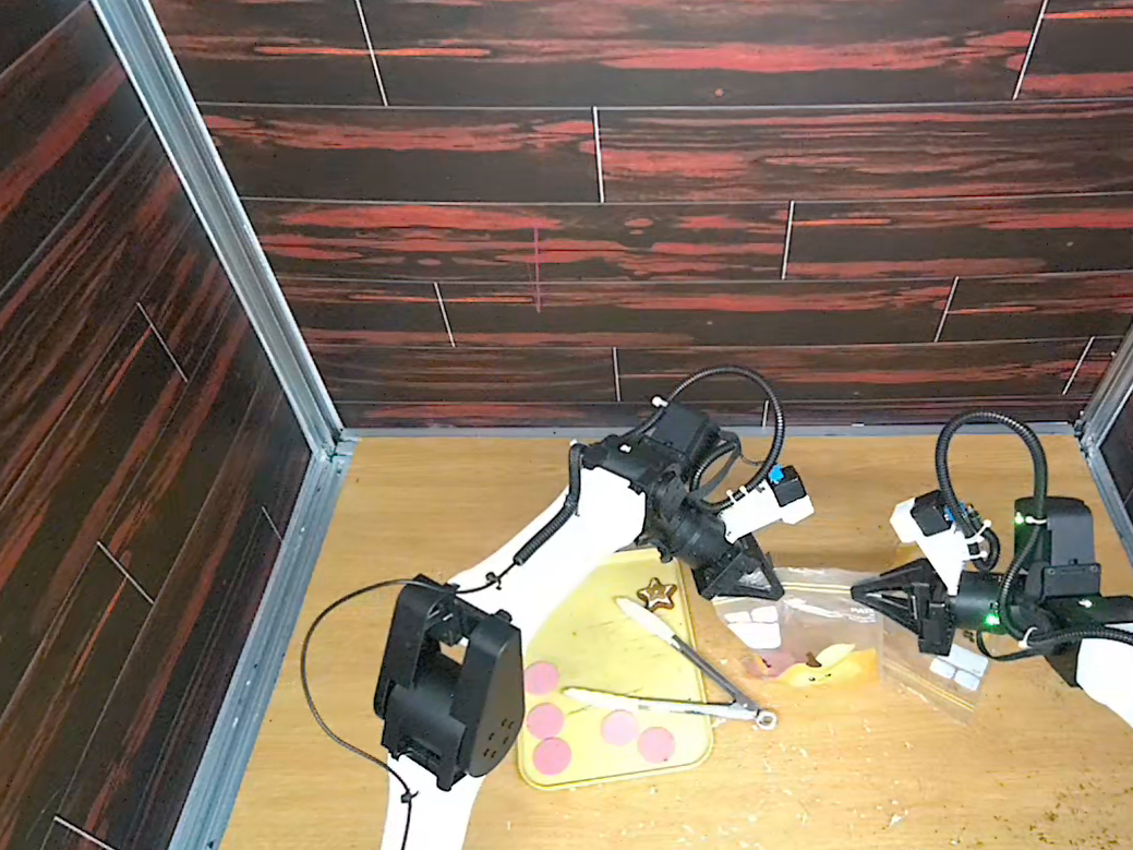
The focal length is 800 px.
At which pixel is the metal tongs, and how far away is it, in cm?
(733, 706), 91.0 cm
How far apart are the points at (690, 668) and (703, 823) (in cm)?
17.7
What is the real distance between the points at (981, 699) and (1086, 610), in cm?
33.2
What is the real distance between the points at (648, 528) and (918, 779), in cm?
45.3
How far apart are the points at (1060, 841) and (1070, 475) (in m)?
0.549
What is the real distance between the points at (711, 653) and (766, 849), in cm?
23.8
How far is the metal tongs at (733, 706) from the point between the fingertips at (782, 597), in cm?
15.3
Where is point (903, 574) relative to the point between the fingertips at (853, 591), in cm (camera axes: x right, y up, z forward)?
3.9, 2.1, -4.2
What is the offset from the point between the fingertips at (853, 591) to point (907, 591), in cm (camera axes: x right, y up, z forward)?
4.0, 0.6, -5.6
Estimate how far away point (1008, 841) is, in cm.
84.8
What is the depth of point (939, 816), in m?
0.864
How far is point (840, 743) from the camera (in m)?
0.913
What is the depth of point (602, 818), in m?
0.865
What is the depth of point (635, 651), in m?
0.985
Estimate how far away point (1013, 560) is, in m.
0.700
